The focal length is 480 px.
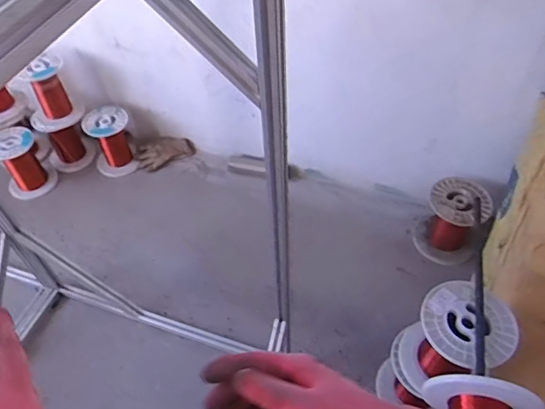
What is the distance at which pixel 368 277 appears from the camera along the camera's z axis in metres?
1.630

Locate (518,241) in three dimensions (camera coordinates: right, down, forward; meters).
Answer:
(0.581, 0.086, 1.124)

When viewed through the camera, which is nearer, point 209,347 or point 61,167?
point 209,347

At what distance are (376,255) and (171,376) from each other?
2.516 ft

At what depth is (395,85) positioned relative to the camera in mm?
1488

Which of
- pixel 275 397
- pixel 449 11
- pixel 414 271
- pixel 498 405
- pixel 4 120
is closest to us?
pixel 275 397

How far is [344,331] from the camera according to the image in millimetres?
1460

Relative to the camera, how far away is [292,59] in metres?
1.517

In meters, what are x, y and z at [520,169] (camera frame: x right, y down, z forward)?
(0.667, -0.095, 1.276)

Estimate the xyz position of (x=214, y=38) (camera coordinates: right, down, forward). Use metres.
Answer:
(-0.074, -0.214, 0.614)

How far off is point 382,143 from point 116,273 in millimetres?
1029

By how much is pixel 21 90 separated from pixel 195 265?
962 millimetres

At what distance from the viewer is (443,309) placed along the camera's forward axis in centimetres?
103.5

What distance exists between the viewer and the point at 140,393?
136.2 centimetres

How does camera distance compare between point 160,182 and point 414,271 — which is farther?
point 160,182

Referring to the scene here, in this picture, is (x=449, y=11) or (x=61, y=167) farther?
(x=61, y=167)

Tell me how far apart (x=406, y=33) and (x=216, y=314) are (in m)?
1.012

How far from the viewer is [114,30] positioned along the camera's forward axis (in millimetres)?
1642

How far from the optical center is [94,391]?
1371 millimetres

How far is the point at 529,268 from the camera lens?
1.106 m

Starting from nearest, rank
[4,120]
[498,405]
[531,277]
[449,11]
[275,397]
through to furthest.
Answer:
[275,397], [498,405], [531,277], [449,11], [4,120]

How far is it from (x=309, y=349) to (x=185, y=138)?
0.955 metres

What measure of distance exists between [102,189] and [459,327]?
4.673 feet
